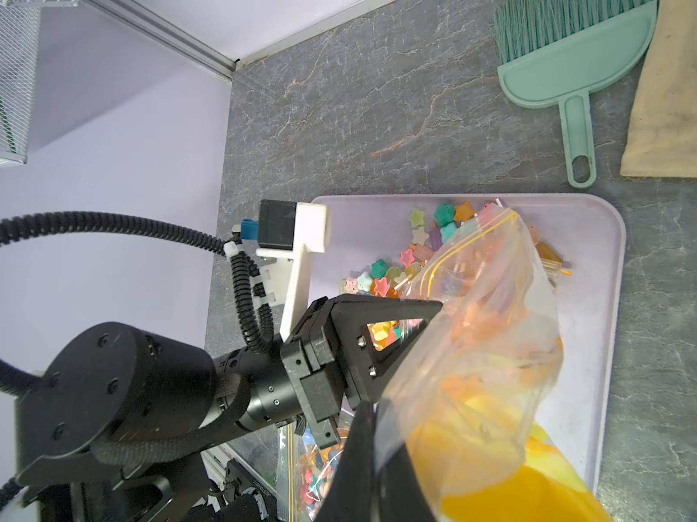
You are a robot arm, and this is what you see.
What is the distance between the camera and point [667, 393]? 21.1 cm
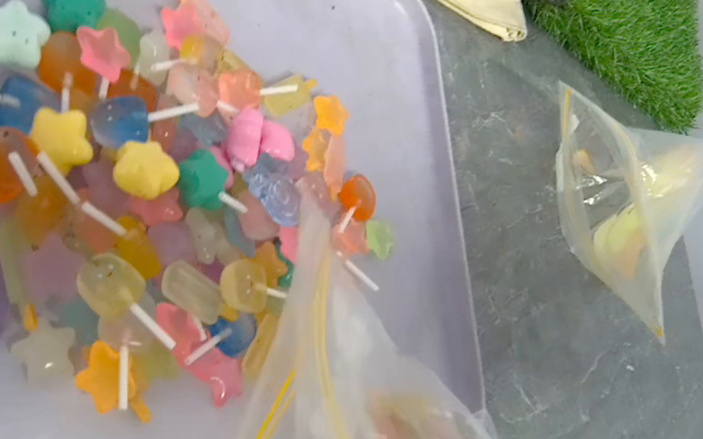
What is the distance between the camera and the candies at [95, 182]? 20.1 cm
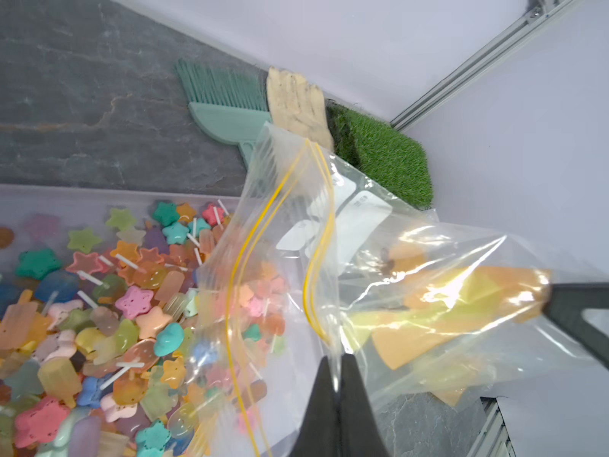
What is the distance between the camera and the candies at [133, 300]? 23.4 cm
